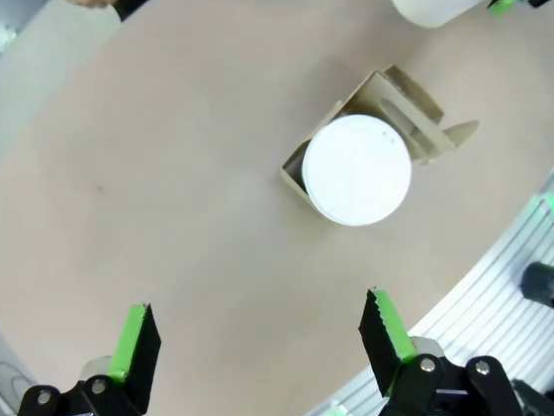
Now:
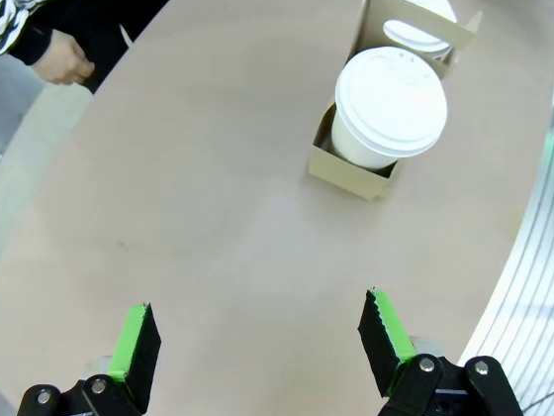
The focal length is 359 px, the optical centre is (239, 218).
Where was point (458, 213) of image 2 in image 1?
[403, 255]
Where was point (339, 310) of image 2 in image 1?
[269, 302]
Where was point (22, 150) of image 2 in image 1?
[37, 33]
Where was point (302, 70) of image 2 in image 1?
[310, 74]
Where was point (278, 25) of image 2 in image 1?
[304, 18]
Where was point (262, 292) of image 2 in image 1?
[209, 266]
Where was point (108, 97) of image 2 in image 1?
[122, 40]
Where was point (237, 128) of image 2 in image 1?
[231, 112]
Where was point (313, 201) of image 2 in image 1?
[276, 202]
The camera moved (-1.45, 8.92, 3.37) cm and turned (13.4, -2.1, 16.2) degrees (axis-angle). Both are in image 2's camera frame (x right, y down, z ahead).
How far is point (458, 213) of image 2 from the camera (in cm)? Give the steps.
Same point in image 1: (403, 255)
Lens distortion: too large to triangulate
Depth by eye ≈ 38.2 cm
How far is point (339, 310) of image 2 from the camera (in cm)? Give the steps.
Same point in image 1: (269, 302)
Lens distortion: too large to triangulate
Depth by eye ≈ 38.7 cm
